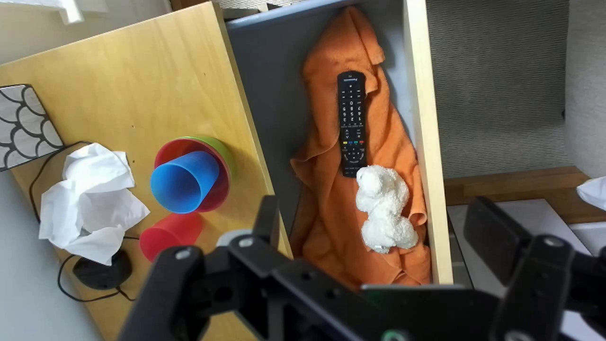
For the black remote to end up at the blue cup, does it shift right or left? left
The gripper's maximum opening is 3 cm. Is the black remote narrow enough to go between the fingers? nope
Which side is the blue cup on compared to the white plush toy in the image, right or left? left
